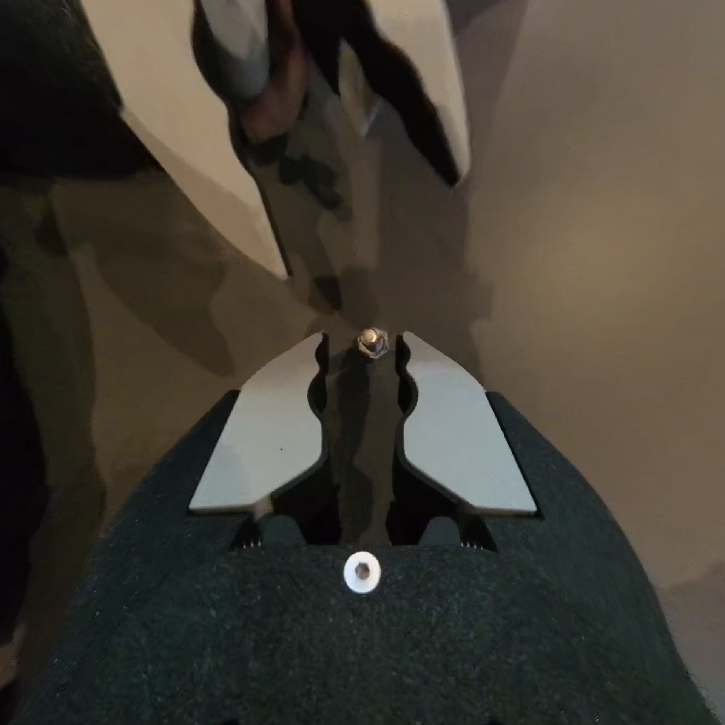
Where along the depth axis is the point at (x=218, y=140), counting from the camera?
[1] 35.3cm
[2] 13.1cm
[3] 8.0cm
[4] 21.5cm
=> 3
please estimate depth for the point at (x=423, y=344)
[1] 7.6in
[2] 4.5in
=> 2
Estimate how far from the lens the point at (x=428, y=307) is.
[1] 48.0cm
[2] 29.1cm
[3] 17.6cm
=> 3
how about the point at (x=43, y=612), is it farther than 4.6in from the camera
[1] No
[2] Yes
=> 2
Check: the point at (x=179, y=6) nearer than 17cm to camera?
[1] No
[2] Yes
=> 2
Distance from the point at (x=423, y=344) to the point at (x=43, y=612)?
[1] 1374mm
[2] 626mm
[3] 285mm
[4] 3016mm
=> 3
